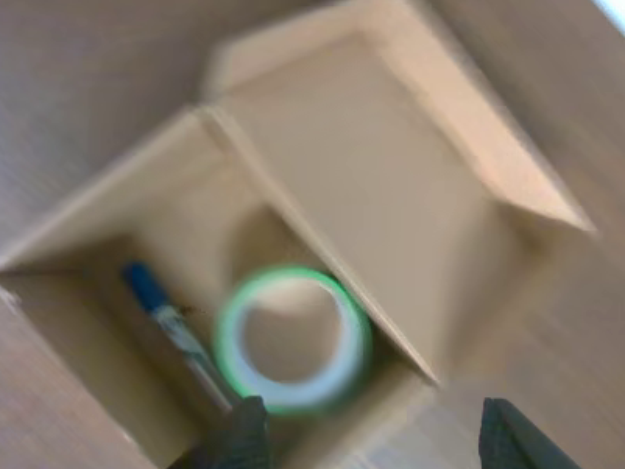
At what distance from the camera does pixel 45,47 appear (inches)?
14.7 in
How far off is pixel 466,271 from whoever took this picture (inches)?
12.1 in
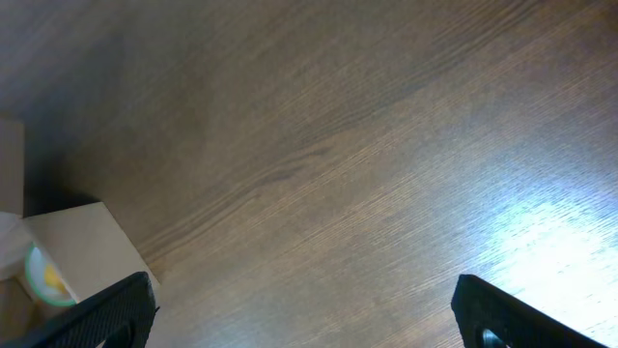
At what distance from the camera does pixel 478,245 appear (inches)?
13.2 in
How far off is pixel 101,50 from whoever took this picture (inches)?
15.4 in
